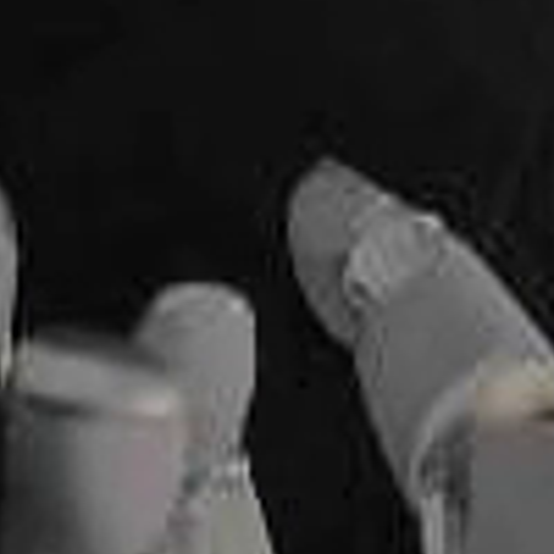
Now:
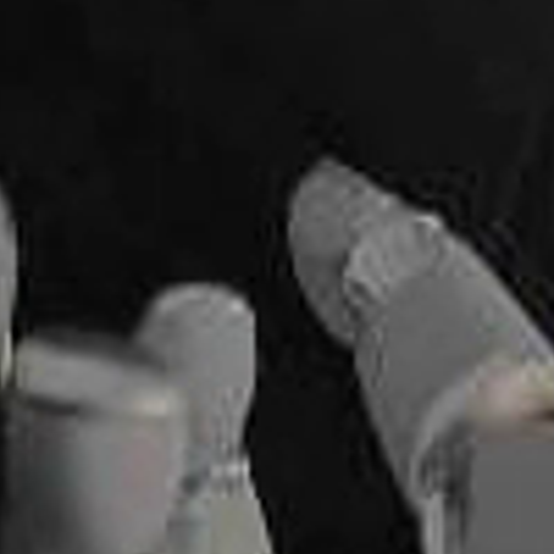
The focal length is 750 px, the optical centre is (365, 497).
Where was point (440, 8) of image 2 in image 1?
[440, 7]
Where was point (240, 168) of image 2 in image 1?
[241, 168]
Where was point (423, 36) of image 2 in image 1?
[423, 35]
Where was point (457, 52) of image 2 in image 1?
[457, 51]
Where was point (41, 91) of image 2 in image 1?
[41, 89]
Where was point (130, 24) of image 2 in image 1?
[130, 22]
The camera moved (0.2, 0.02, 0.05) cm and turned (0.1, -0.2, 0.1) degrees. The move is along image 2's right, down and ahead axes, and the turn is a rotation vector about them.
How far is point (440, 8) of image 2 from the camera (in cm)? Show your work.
Same point in image 1: (440, 7)
Lens distortion: too large to triangulate
Depth ≈ 73.4 cm
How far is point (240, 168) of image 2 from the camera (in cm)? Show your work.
Same point in image 1: (241, 168)
Lens distortion: too large to triangulate
Depth ≈ 62.3 cm
